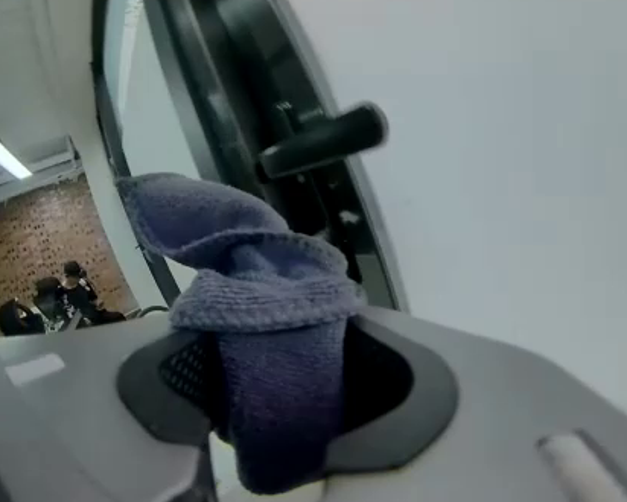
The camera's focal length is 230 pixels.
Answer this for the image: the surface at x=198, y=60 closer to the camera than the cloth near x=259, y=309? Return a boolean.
false
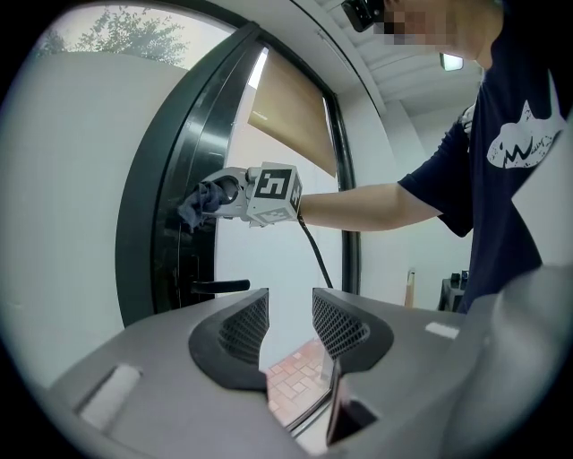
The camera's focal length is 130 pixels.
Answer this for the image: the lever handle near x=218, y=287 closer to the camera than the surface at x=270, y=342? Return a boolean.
true
